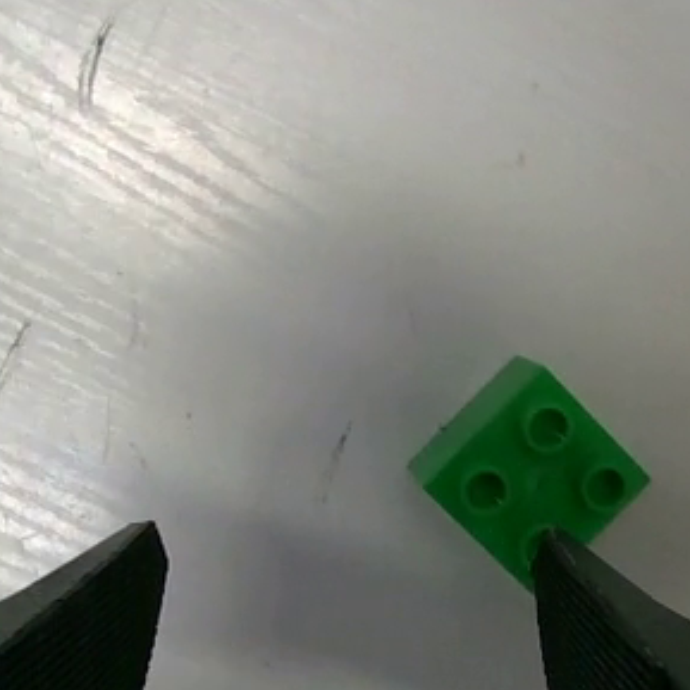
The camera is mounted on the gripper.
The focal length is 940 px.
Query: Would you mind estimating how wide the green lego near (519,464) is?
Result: 3.3 cm
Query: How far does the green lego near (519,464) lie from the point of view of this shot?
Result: 16.6 cm
